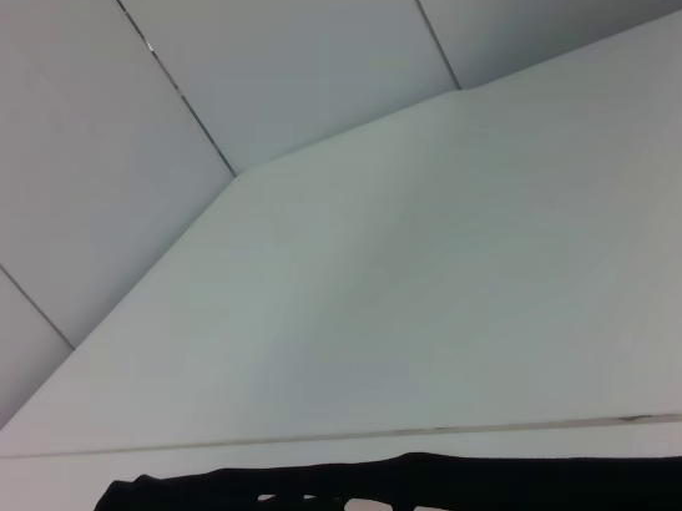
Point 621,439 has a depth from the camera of 15 inches.
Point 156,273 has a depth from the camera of 41 inches.
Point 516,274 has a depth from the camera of 22 inches.
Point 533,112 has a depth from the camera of 32 inches.
